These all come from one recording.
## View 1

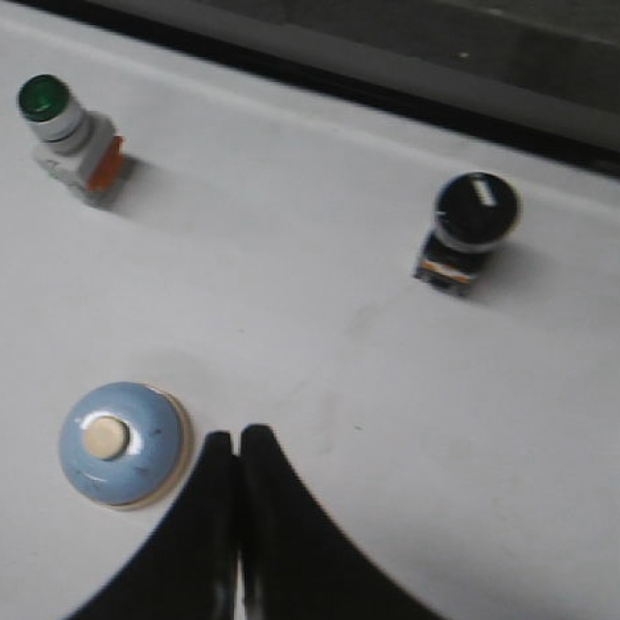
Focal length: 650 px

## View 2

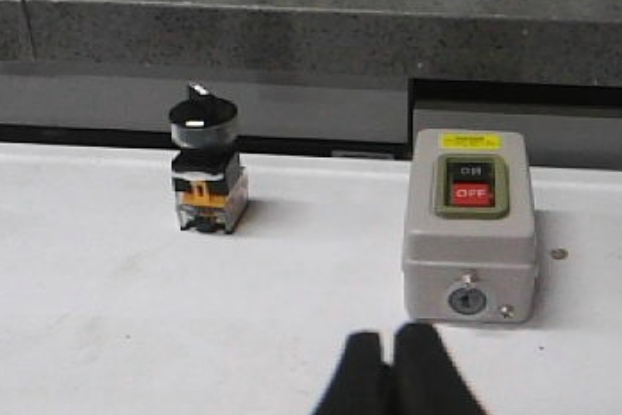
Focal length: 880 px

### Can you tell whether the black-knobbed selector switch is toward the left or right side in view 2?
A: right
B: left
B

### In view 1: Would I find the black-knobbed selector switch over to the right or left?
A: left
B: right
B

